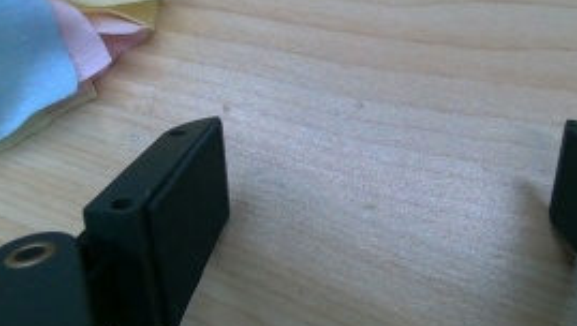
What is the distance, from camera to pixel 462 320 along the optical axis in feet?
0.297

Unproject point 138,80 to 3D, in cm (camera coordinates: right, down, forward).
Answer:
(-3.8, -2.2, 12.5)

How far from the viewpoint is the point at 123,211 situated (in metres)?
0.061

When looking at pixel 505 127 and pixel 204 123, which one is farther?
pixel 505 127

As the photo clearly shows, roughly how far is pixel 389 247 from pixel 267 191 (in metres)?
0.030

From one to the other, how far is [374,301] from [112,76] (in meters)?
0.086

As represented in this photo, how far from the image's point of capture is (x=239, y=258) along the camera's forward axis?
0.102m

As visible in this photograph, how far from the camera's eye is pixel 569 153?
0.257 ft

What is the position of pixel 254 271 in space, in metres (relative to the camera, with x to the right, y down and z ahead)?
(-0.007, 0.022, 0.100)

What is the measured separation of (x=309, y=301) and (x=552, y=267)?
0.167ft

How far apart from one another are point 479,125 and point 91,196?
0.092 m

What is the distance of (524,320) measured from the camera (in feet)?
0.292

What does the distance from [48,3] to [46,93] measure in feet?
0.069

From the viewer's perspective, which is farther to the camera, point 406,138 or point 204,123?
point 406,138

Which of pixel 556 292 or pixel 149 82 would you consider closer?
pixel 556 292

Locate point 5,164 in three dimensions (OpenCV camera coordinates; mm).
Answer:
(-66, 0, 119)

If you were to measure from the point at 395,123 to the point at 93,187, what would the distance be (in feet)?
0.235

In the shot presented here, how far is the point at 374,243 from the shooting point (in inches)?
3.91

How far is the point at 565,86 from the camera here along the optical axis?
10.9 centimetres

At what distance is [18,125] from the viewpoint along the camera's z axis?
114 millimetres

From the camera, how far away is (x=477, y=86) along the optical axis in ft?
0.367
